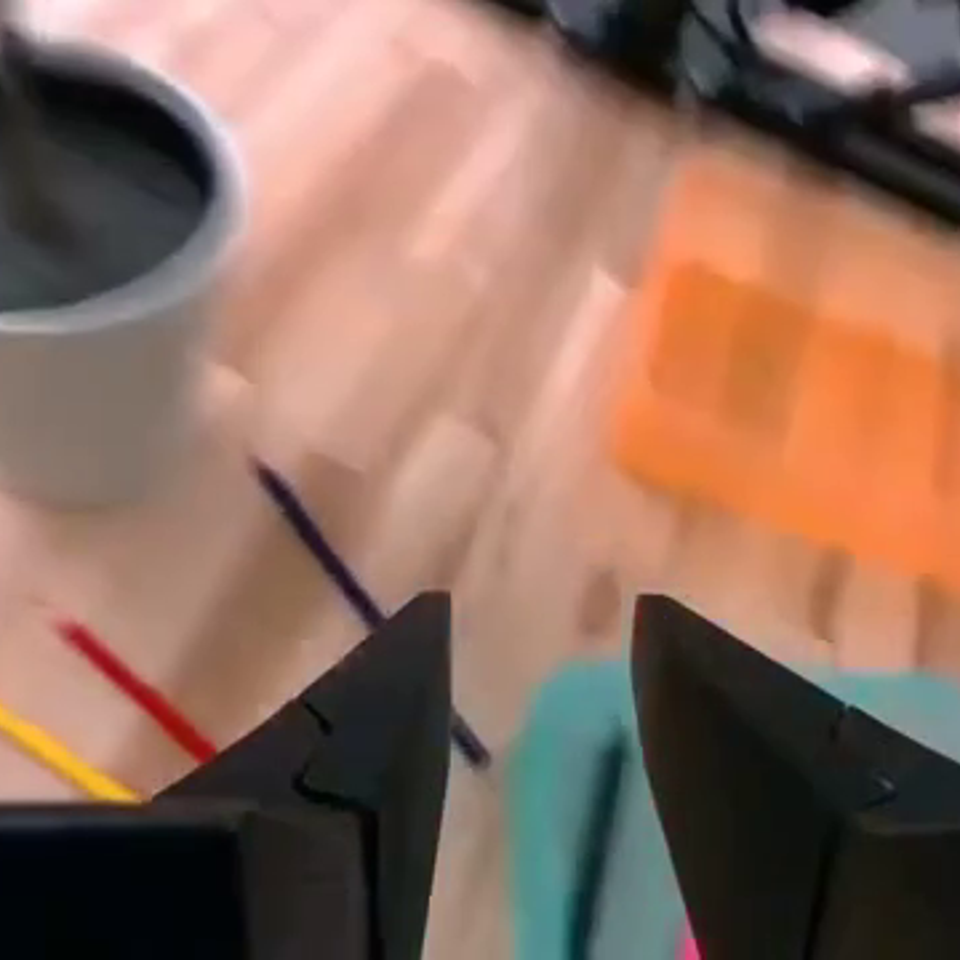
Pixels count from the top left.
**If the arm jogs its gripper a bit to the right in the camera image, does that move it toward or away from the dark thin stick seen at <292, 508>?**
away from

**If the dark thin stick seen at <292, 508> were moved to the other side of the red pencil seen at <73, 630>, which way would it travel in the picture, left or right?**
left

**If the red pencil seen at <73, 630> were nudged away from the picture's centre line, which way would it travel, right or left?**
left

